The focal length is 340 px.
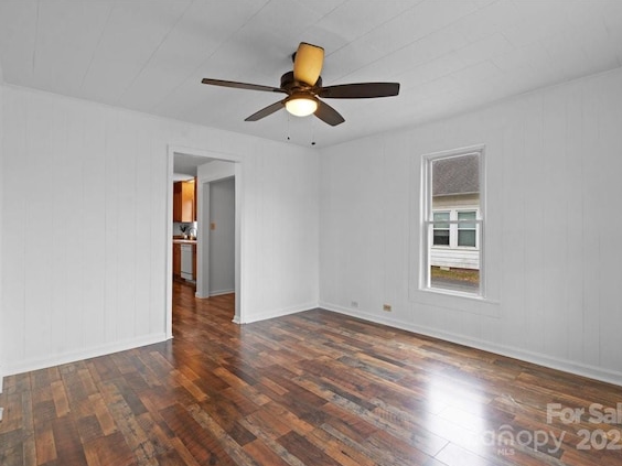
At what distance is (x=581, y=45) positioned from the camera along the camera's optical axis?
8.46 feet

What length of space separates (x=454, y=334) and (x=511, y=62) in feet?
9.37

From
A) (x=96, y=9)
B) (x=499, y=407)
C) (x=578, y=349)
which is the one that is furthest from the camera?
(x=578, y=349)

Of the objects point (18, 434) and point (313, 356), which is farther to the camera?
point (313, 356)

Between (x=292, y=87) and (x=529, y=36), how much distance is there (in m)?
1.71

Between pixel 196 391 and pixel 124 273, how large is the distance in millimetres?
1741

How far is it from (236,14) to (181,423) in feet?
8.91

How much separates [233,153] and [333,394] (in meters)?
3.36

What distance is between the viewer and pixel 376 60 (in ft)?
8.96

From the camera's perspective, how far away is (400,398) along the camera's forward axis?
2.70 meters

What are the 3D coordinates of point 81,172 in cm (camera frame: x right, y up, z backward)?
(-236, 62, -349)

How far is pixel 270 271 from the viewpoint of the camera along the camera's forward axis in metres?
5.20

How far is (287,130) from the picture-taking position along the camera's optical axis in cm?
464

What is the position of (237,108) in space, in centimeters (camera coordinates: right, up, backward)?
(-82, 138, -380)

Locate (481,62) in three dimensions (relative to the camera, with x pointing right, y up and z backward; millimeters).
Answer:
(1383, 1389, -2804)

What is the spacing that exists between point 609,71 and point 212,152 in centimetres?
418

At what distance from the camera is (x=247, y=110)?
3872 millimetres

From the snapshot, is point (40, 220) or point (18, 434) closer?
point (18, 434)

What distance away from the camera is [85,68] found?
2.85 metres

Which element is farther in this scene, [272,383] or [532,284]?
[532,284]

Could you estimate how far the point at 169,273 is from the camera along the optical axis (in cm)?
410

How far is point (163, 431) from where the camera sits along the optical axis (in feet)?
7.34

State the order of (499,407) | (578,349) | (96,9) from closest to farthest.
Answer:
(96,9) < (499,407) < (578,349)
